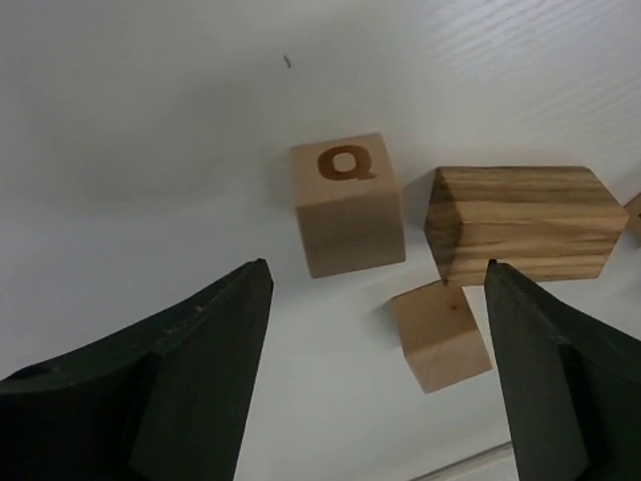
A graduated filter darkens the photo progressively toward its bottom edge. Which of the plain cube at (x=440, y=338) or the striped bar gets darkened more? Answer: The plain cube
Starting a slow upward pan at the bottom of the picture, which would a viewer see before the other: the striped bar or the plain cube at (x=440, y=338)? Answer: The plain cube
